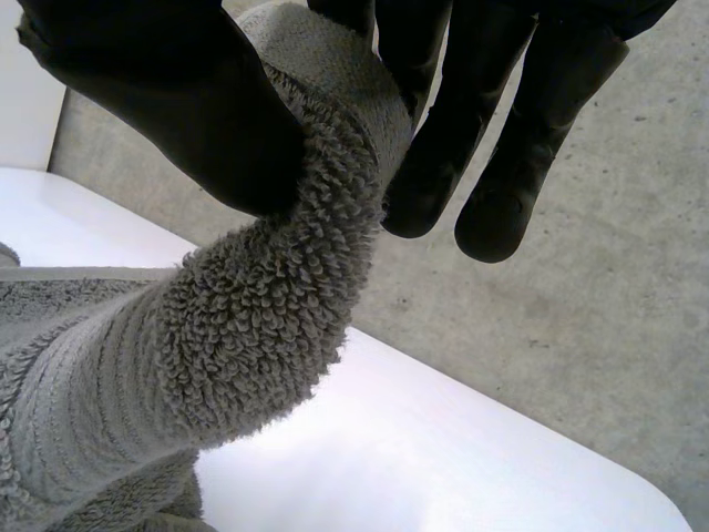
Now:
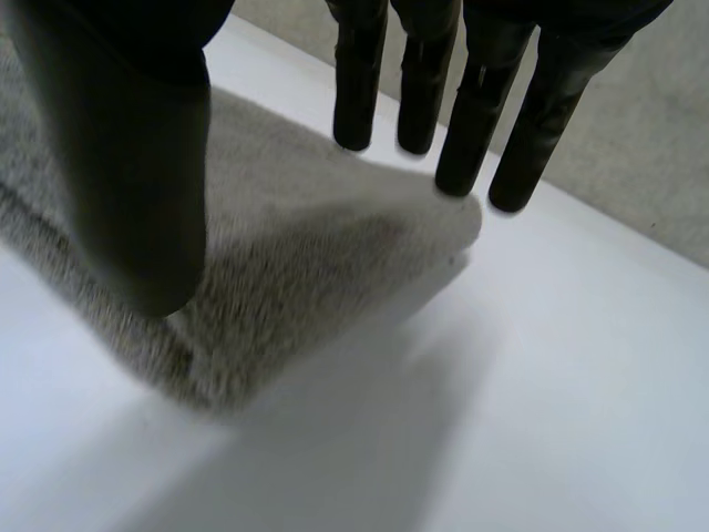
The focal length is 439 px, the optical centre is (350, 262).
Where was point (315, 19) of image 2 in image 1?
[181, 204]
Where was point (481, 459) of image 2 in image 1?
out of view
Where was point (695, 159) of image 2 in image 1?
[517, 332]
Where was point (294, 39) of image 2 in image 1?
[160, 220]
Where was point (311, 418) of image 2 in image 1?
out of view
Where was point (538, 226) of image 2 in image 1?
[397, 418]
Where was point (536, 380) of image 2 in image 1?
out of view
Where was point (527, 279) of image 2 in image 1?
[387, 493]
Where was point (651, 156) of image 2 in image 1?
[486, 330]
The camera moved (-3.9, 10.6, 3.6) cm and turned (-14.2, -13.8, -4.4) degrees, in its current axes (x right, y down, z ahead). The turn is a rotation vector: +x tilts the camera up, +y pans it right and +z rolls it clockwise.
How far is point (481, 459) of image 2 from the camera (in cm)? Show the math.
In image 1: out of view, so can't triangulate
Estimated depth ≈ 27.4 cm
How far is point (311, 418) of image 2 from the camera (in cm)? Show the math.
In image 1: out of view, so can't triangulate
Estimated depth ≈ 26.2 cm
